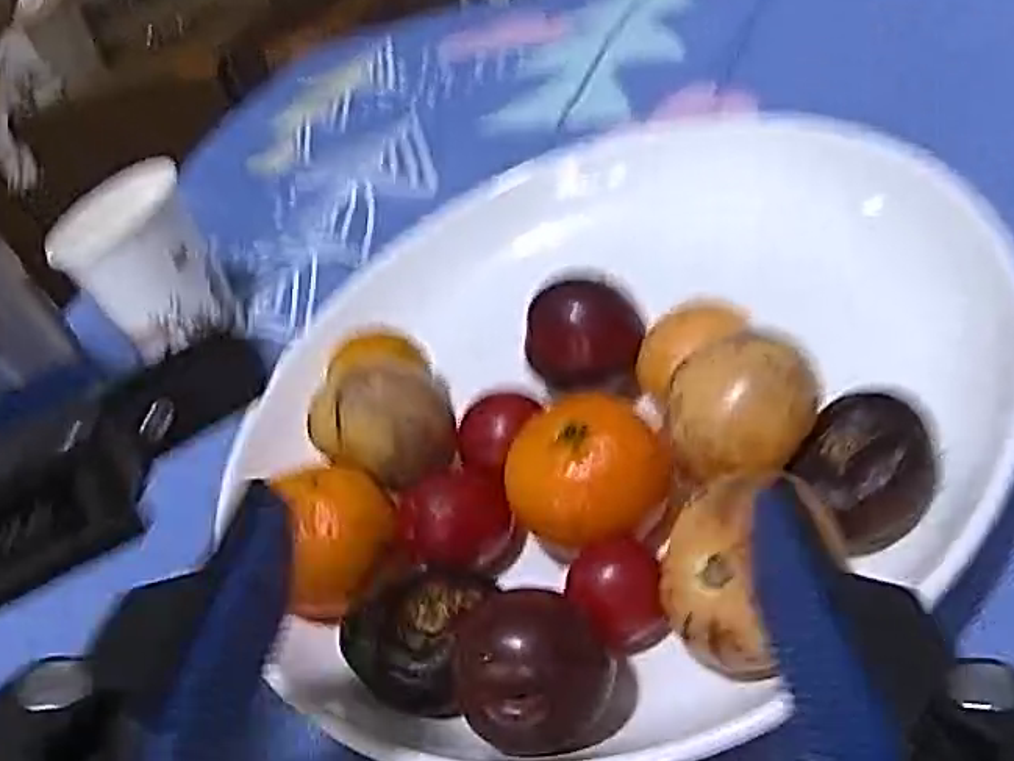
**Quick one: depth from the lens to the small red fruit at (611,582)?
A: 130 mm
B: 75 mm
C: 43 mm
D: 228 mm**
D

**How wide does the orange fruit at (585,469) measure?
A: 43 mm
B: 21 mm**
A

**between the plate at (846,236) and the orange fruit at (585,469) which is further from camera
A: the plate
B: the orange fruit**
A

